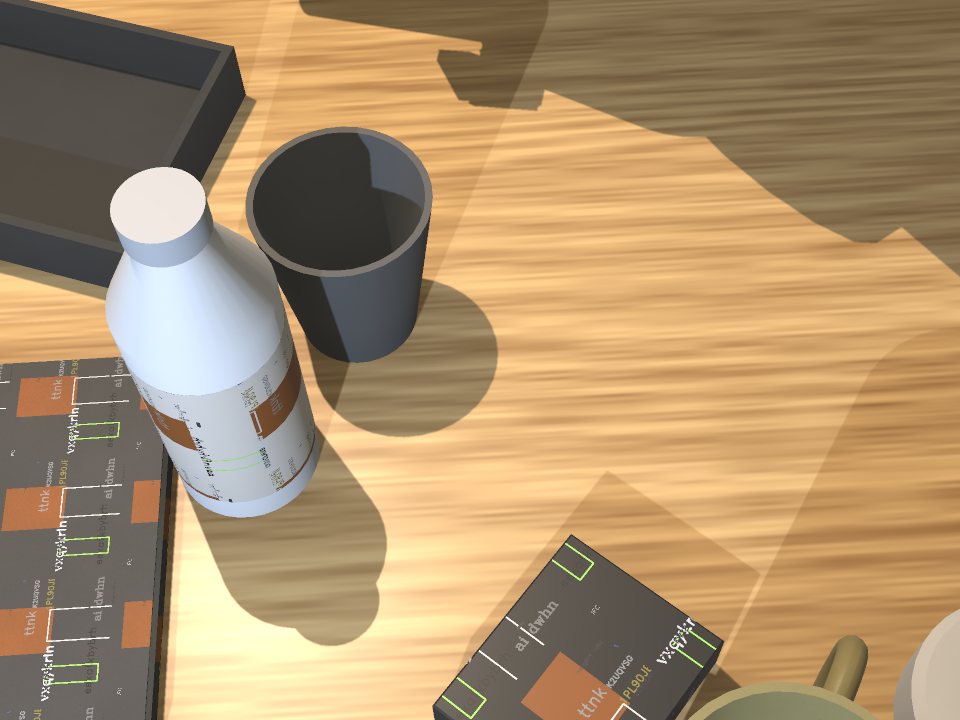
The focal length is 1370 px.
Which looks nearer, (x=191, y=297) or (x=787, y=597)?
(x=191, y=297)

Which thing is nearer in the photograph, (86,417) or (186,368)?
(186,368)

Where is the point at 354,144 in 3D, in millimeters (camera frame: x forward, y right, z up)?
(565, -52, 89)

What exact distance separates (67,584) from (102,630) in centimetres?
2.5

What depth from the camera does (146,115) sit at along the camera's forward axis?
0.672 meters

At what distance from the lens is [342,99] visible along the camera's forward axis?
67.8cm

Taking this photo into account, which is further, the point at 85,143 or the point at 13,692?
the point at 85,143

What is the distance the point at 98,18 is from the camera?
2.174 feet

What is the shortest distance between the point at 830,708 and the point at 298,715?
208mm

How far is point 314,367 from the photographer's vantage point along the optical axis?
0.601 meters

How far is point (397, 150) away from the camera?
55.6 cm

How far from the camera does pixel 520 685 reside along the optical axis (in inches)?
19.69

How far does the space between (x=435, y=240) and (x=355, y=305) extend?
0.096 metres

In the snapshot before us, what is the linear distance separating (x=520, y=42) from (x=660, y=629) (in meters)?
0.323

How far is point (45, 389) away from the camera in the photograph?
57.6 cm

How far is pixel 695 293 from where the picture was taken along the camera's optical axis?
0.616 m

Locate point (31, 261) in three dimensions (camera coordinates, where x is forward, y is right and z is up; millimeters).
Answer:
(625, -204, 45)
